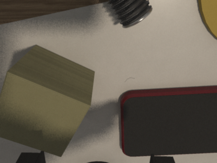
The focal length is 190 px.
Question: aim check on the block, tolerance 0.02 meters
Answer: nope

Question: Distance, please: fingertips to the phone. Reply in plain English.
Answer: The phone sits 0.082 meters from the gripper's fingertips.

